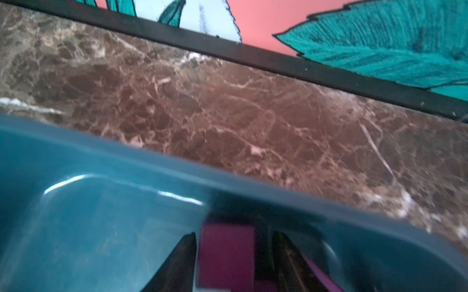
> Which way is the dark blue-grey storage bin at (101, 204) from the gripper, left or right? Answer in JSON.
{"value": "left"}
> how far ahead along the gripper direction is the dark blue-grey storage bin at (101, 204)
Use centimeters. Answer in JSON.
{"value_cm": 2}
